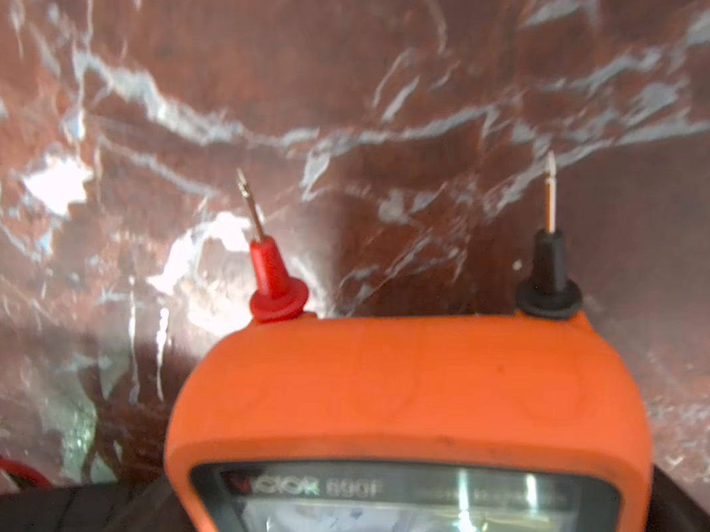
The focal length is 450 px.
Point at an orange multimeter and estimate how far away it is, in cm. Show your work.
Location: (410, 465)
Edge pixels: (180, 393), (650, 441)
Apparent size = sqrt((650 - 180)^2 + (441 - 393)^2) = 472 px
Physical size ≈ 7.2 cm
Distance from the camera = focal length * physical size / apparent size = 450 * 7.2 / 472 = 6.9 cm
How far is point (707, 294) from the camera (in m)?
0.119
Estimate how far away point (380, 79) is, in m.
0.112
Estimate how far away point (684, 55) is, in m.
0.103
